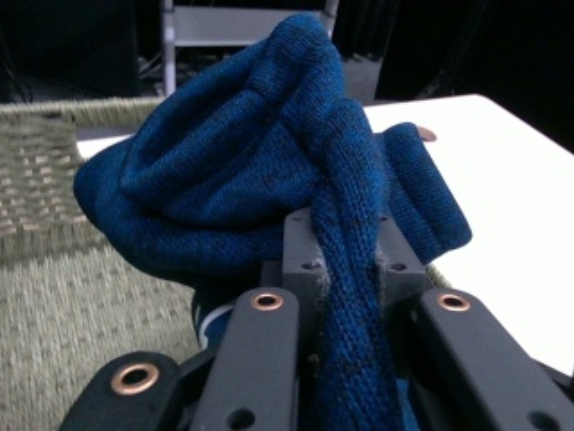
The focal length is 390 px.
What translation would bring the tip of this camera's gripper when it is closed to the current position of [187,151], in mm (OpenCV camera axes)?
(-43, -26, 2)

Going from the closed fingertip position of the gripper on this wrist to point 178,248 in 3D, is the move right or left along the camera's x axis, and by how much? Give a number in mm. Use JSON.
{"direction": "left", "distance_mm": 48}

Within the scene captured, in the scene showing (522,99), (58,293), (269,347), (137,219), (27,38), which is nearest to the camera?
(269,347)

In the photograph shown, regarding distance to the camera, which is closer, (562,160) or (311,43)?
(311,43)

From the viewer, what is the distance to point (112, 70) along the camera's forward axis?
139.3cm

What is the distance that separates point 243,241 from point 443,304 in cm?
6.6

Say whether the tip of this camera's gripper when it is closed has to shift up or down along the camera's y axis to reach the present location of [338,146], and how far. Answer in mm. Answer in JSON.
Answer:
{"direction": "up", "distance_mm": 25}

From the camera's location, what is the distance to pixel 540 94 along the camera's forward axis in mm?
1467

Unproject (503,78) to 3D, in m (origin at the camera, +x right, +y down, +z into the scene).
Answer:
(0.905, -0.575, 1.587)

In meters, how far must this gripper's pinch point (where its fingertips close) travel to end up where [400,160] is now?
0.039

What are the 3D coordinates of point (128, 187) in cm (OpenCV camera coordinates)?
(-5.0, -0.9, 12.5)

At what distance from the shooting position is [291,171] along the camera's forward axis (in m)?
0.112

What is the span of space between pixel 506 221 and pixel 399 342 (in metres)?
0.462

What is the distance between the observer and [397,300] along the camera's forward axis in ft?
0.264

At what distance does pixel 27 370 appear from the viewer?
10.10 inches

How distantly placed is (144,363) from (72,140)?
285 mm

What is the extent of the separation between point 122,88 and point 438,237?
152.5cm

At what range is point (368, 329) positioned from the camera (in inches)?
3.10

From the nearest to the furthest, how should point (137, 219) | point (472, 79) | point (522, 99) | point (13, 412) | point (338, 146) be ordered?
1. point (338, 146)
2. point (137, 219)
3. point (13, 412)
4. point (522, 99)
5. point (472, 79)

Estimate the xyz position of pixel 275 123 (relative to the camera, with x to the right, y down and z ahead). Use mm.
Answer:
(-3, -28, 118)

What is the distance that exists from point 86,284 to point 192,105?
237mm

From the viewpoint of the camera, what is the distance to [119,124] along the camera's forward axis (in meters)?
0.306

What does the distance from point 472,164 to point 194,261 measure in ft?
1.737

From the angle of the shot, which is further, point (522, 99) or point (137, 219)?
point (522, 99)

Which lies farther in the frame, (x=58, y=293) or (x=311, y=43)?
(x=58, y=293)

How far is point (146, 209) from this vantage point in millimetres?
129

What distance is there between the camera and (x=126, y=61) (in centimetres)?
135.8
